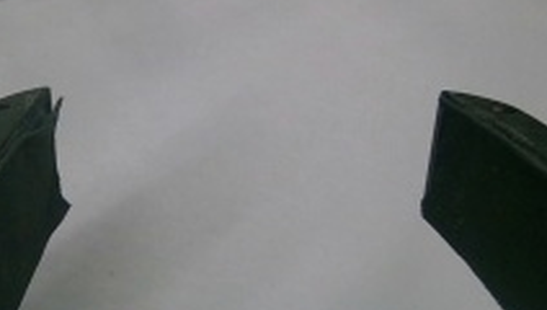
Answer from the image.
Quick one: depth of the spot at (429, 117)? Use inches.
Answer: Maybe 7.9 in.
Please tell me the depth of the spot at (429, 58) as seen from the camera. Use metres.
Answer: Its depth is about 0.218 m.
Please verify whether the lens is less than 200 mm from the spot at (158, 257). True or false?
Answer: True.
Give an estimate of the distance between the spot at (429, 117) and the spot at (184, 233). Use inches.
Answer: They're about 4.0 in apart.
